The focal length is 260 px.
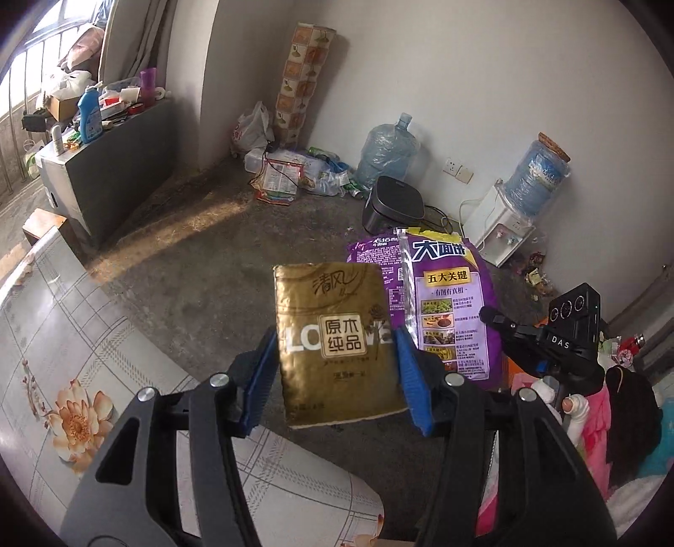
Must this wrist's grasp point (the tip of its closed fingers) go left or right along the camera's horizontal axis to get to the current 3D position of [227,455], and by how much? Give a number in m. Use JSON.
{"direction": "left", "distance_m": 0.029}

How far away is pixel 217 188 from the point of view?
1.090 meters

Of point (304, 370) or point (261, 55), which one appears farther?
point (261, 55)

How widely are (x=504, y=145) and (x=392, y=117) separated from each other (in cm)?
66.7

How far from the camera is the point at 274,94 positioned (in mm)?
1197

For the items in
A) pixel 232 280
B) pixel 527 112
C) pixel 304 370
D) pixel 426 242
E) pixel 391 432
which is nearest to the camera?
pixel 304 370

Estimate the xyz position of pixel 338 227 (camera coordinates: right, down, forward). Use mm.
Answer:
(0, -180, 1154)

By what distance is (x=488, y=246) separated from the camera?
4.369ft

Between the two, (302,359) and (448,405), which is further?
(302,359)

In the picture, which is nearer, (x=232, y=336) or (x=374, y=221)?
(x=232, y=336)

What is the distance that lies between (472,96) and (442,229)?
0.806 metres

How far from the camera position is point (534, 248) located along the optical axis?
1.404 metres

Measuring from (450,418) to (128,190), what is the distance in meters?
1.198

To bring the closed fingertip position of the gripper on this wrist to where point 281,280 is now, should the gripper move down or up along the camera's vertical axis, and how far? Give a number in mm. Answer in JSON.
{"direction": "up", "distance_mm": 29}

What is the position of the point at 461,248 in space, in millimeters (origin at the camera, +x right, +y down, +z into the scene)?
(146, -23, 285)

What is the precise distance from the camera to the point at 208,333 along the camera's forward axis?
2.254 ft

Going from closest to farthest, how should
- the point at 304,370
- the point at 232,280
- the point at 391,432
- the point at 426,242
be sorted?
the point at 304,370
the point at 426,242
the point at 391,432
the point at 232,280

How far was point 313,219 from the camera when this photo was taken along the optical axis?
1136 millimetres

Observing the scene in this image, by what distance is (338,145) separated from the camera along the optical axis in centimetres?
146.9

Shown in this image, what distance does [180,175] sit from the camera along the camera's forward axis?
1.075m

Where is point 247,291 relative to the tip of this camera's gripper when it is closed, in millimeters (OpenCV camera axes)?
(-303, 46, 690)

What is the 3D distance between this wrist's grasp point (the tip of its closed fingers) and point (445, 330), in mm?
164

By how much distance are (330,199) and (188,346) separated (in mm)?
943

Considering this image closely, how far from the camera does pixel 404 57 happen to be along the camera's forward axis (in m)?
0.984

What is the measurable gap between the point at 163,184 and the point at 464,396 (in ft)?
4.482

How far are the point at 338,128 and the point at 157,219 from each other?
3.646ft

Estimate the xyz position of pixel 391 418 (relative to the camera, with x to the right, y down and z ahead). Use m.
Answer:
(0.162, 0.467, 0.688)
